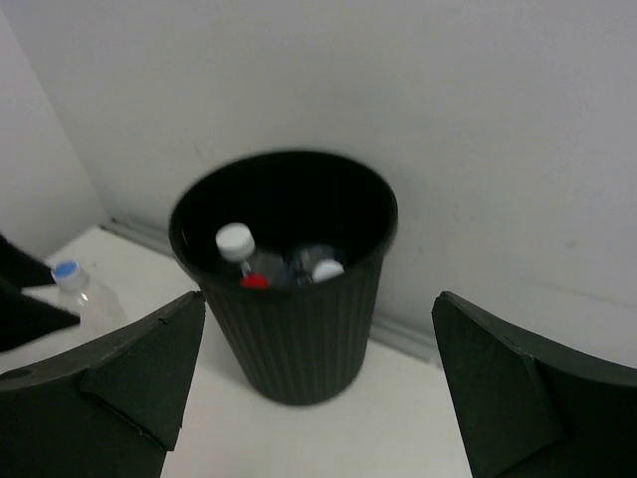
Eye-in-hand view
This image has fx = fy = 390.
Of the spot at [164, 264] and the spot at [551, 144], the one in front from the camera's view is the spot at [551, 144].
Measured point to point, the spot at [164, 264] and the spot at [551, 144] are 65 centimeters apart.
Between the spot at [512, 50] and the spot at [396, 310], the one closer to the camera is the spot at [512, 50].
